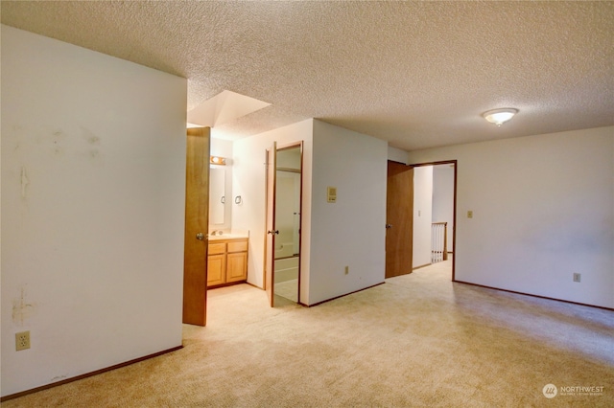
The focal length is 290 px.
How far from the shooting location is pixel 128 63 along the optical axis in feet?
7.22

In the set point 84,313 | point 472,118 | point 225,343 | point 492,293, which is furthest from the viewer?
point 492,293

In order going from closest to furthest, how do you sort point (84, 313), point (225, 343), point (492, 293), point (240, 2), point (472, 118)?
point (240, 2) → point (84, 313) → point (225, 343) → point (472, 118) → point (492, 293)

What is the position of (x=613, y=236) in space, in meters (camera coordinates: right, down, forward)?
(3.87, 0.41, 3.63)

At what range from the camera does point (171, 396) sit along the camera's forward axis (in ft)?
6.09

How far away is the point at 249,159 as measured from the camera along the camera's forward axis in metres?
4.64

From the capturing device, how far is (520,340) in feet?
9.03

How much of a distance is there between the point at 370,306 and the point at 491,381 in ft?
5.35

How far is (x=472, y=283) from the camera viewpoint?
4.72 meters

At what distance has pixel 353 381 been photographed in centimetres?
205

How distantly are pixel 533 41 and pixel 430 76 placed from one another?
675mm

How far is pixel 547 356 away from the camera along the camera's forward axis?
245 centimetres

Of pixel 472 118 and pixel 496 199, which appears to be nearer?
pixel 472 118

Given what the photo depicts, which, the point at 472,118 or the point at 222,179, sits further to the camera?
the point at 222,179

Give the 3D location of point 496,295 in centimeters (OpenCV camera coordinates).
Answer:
(276, 133, 418)

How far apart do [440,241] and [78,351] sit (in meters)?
7.25

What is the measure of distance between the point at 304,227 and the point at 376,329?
1.42 metres

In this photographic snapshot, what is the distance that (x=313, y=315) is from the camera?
3.27m

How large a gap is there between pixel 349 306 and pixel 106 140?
3.06 metres

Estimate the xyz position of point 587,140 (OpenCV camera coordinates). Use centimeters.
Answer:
(371, -84, 380)

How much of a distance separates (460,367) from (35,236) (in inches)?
125

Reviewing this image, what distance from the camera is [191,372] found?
212 cm

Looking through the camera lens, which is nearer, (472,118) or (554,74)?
(554,74)
